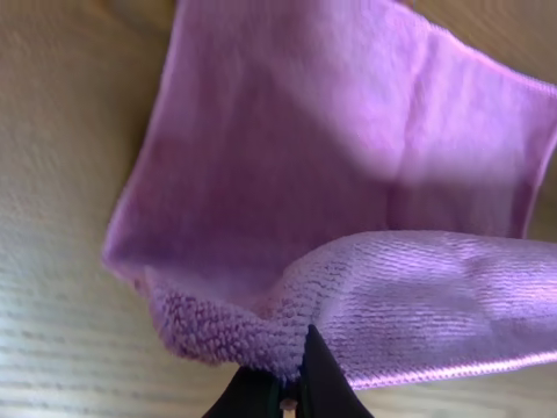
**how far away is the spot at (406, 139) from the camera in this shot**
about 239 millimeters

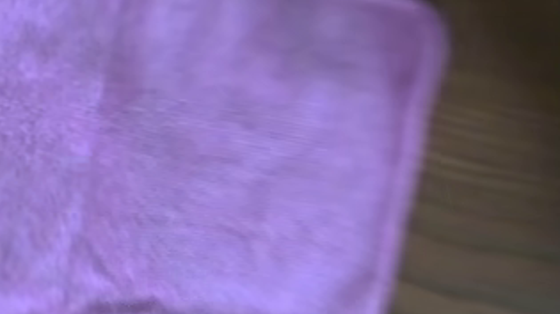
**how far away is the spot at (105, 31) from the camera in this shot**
about 241 millimeters

